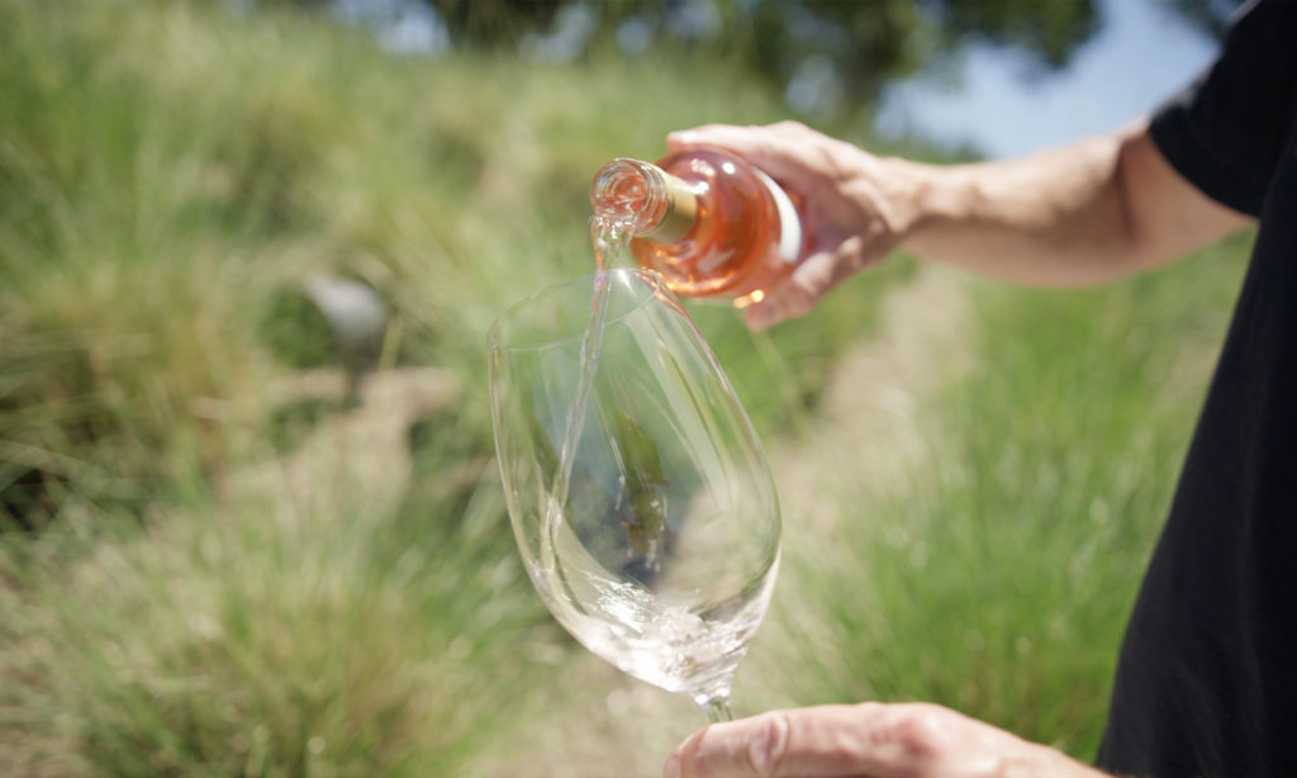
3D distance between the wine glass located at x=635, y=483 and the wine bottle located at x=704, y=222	5.0 inches
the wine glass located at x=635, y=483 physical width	3.1 inches
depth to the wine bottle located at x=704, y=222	16.3 inches
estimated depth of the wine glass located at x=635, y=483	13.0 inches
